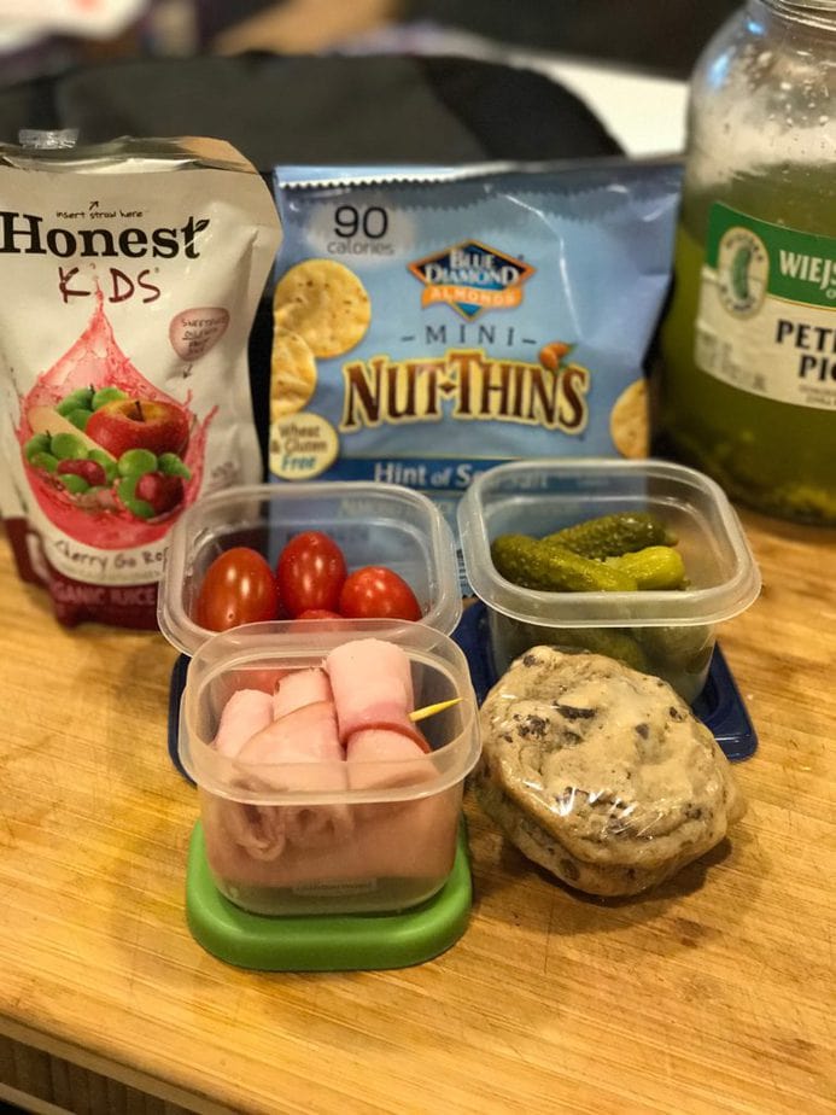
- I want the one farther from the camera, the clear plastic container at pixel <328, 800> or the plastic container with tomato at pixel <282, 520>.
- The plastic container with tomato.
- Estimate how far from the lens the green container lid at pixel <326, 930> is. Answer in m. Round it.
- 0.48 m.
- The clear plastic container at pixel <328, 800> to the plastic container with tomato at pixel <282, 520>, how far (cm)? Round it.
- 15 cm.
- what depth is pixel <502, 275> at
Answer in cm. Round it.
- 59 cm.
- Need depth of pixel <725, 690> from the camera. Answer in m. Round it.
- 0.56 m.
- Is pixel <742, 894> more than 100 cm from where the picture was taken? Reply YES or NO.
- NO.
